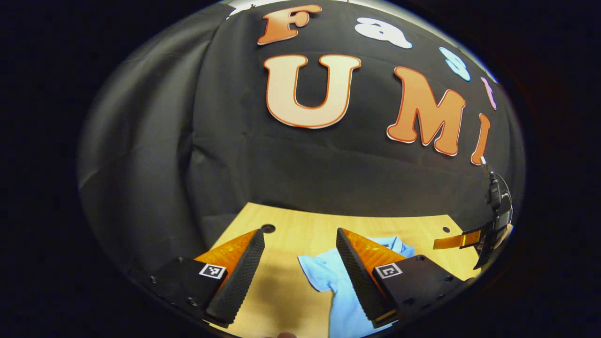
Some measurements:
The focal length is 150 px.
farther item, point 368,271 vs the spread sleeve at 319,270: spread sleeve at 319,270
